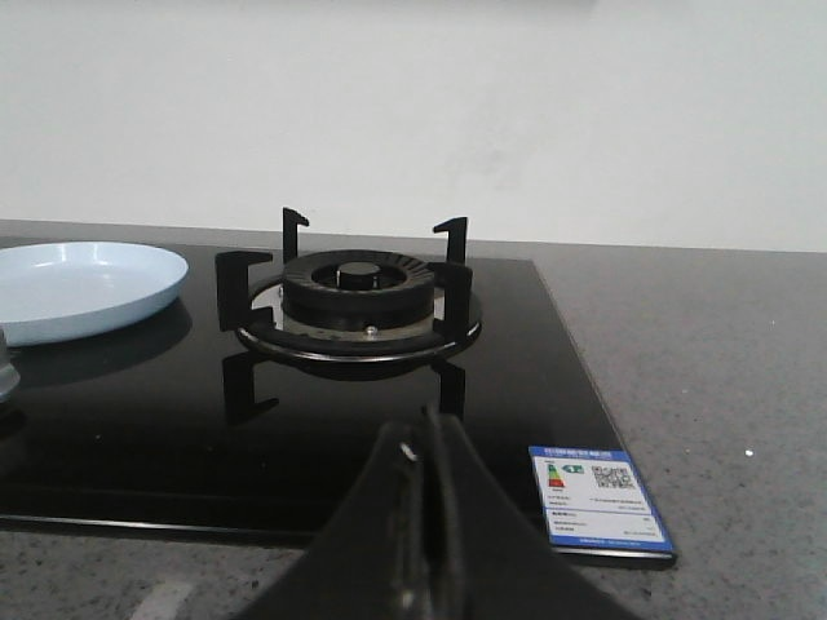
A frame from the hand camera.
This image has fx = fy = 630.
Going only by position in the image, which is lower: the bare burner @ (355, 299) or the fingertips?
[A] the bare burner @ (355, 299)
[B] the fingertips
[B]
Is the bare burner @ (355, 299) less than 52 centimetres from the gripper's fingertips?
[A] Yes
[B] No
[A]
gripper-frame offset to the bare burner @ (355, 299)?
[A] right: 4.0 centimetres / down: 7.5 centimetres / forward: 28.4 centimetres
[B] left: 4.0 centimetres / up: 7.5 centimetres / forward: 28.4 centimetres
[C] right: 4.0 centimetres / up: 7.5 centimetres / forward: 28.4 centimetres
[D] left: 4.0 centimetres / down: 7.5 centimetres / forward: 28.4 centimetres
[D]
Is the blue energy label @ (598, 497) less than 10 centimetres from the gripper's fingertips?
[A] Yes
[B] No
[B]
